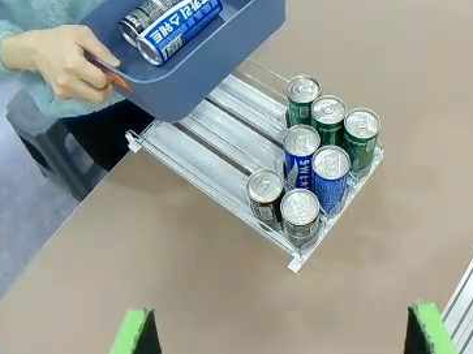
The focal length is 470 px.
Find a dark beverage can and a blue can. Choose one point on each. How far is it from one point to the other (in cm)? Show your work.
Dark beverage can: at (361, 120), depth ≈ 65.6 cm
Blue can: at (190, 16), depth ≈ 62.9 cm
Offset across the image ≈ 28.2 cm
Depth offset = 65.6 − 62.9 = 2.7 cm
Distance = √(offset across the image² + depth offset²) = √(28.2² + 2.7²) = 28.3 cm
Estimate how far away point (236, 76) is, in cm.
88.2
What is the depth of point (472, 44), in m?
0.90
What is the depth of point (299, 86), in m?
0.69
